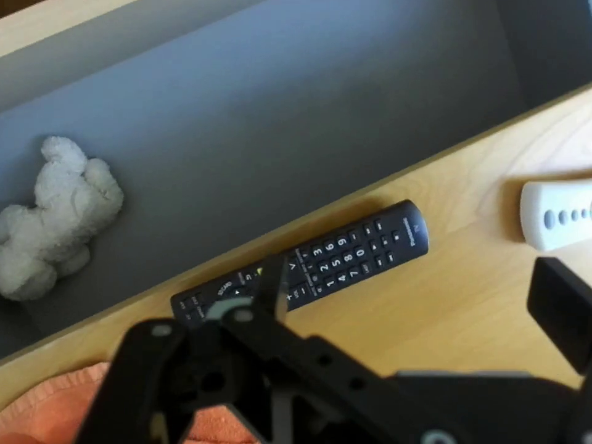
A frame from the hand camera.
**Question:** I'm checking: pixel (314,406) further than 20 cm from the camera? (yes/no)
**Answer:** No.

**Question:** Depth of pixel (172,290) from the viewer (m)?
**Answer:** Roughly 0.383 m.

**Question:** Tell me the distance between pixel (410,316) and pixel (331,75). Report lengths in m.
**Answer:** About 0.326 m.

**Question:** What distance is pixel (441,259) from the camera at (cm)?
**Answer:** It's roughly 40.0 cm from the lens.

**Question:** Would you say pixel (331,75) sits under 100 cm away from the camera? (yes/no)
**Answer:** Yes.

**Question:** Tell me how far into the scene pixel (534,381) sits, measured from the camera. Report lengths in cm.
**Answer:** Around 9.2 cm.

